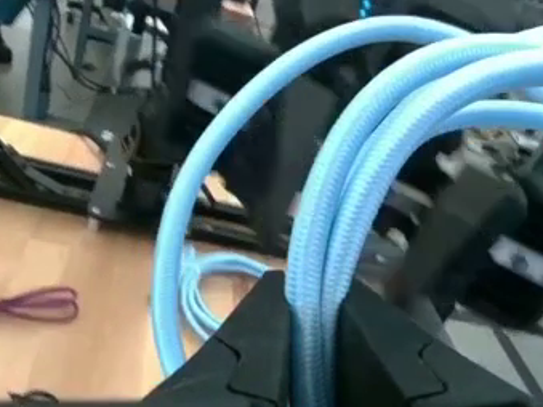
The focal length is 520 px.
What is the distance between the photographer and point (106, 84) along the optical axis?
2.643 m

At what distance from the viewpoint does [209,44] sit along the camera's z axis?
0.717 ft

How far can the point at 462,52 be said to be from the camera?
0.096m

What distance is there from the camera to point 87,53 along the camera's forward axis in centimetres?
287.6

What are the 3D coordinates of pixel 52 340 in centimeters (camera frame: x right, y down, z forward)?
(-20.3, 12.7, 47.6)

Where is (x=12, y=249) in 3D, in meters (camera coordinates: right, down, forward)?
(-0.277, 0.049, 0.548)

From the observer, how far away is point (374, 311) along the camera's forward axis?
0.085 meters

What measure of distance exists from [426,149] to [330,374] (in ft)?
0.491

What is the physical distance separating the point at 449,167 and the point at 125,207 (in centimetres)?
48.8

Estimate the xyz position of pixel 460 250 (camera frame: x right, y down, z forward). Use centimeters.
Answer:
(6.7, 1.7, 18.7)

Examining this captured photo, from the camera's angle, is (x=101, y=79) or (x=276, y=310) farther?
(x=101, y=79)

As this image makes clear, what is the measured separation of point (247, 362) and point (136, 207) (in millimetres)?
595

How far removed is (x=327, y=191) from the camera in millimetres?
91

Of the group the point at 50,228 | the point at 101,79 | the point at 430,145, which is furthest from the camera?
the point at 101,79

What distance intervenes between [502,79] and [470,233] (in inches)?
4.13

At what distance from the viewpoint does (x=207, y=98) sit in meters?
0.230

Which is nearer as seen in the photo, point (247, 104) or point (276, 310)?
point (276, 310)

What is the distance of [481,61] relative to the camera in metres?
0.094

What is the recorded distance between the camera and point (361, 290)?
0.095 metres

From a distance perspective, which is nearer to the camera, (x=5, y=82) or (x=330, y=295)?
(x=330, y=295)

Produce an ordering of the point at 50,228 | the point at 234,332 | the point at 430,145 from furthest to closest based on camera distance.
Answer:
1. the point at 50,228
2. the point at 430,145
3. the point at 234,332

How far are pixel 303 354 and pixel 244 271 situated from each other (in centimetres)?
55.4

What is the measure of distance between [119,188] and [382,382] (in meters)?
0.624
